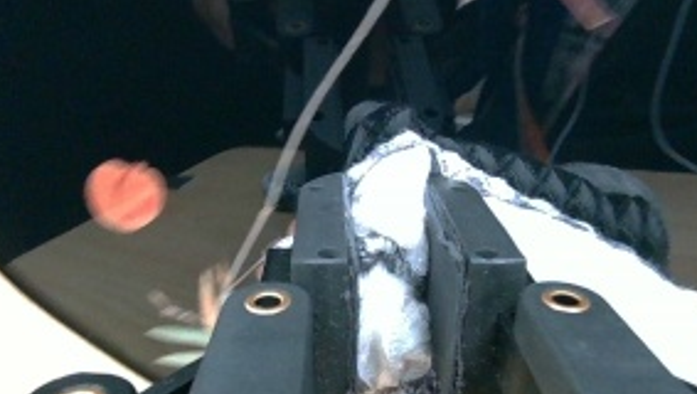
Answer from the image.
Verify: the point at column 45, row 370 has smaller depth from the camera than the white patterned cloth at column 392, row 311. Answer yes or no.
no
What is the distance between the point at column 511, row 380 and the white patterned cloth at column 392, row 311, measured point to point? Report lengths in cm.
About 2.4 centimeters, straight-line.
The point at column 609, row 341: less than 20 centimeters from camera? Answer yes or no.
yes
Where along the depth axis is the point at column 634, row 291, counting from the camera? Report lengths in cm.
I'd estimate 9.5 centimeters.
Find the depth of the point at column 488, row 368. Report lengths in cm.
Roughly 8.2 centimeters from the viewpoint.
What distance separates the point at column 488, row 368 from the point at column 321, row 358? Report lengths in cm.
My estimate is 2.6 centimeters.
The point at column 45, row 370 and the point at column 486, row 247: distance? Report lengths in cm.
Just about 21.6 centimeters.
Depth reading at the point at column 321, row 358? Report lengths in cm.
8.1 centimeters.
